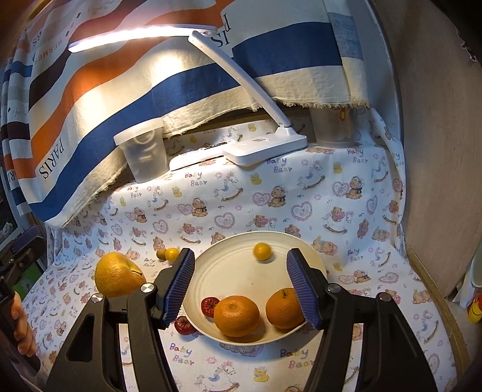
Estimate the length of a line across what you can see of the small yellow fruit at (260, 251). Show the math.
Physical size ≈ 2.8 cm
Endpoints: (253, 251), (271, 251)
Size in the image = 271 − 253 = 18 px
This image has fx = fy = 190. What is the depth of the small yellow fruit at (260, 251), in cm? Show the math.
Distance = focal length × physical size ÷ size in the image = 190 × 2.8 ÷ 18 = 29.6 cm
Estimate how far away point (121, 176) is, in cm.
35.2
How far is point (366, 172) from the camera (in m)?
0.246
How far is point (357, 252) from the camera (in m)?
0.270
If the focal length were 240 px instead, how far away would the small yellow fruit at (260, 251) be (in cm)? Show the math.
Distance = focal length × physical size ÷ size in the image = 240 × 2.8 ÷ 18 = 37.3 cm
